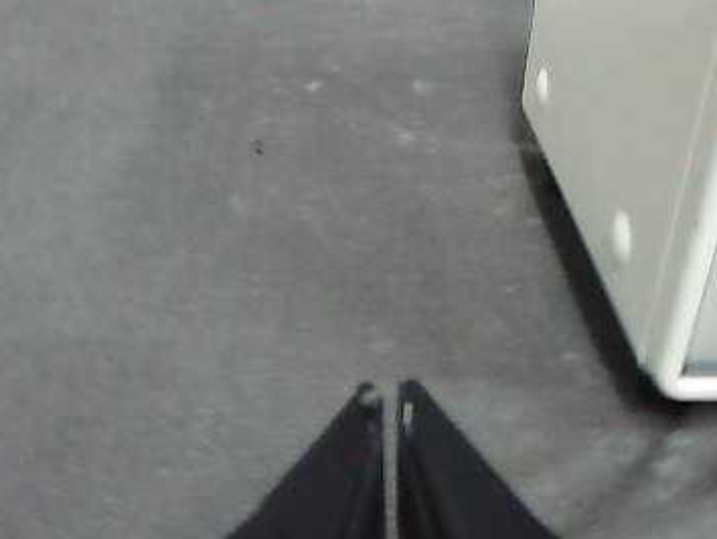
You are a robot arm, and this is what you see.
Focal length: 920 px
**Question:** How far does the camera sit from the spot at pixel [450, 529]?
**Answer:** Its depth is about 8.4 centimetres.

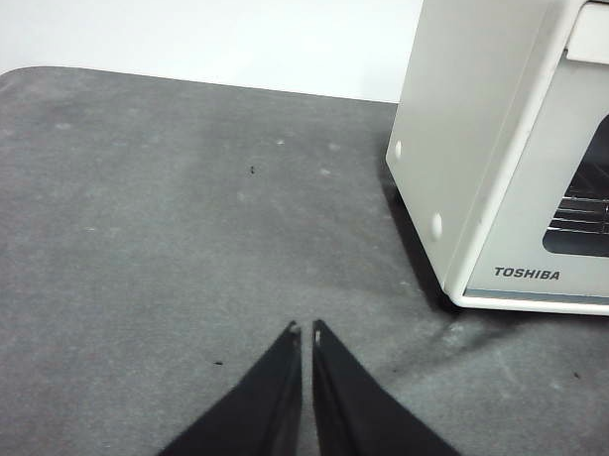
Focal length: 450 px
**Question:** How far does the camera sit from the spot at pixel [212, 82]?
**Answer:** Its depth is about 68.4 centimetres.

